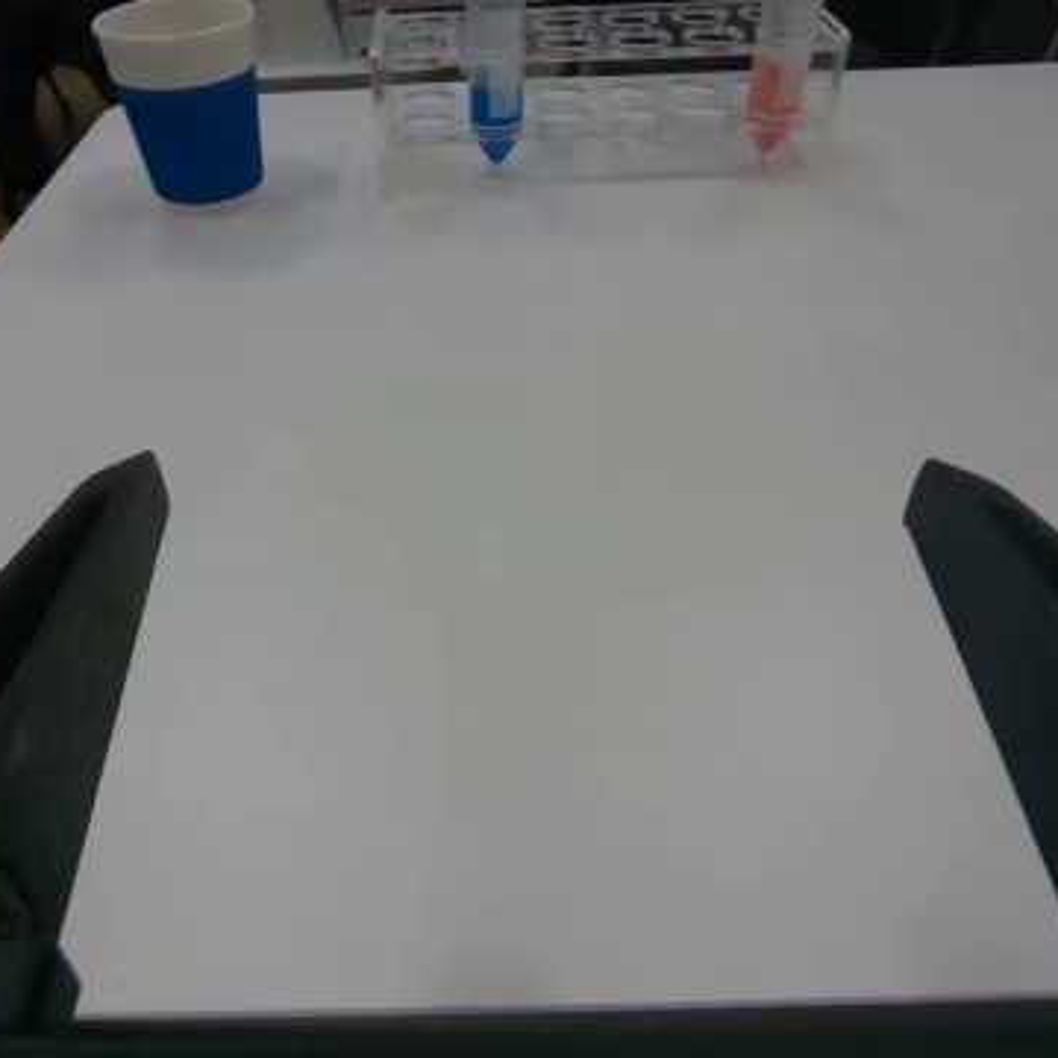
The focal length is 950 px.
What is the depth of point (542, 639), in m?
0.282
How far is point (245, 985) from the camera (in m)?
0.212
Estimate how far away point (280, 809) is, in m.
0.244
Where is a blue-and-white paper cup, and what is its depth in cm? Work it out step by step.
Pixel: (174, 42)
Edge pixels: (124, 106), (256, 96)
Span in the image = sqrt((256 - 124)^2 + (106 - 96)^2) = 132 px
Actual span: about 6.4 cm
Depth = focal length * actual span / span in the image = 950 * 6.4 / 132 = 46.1 cm
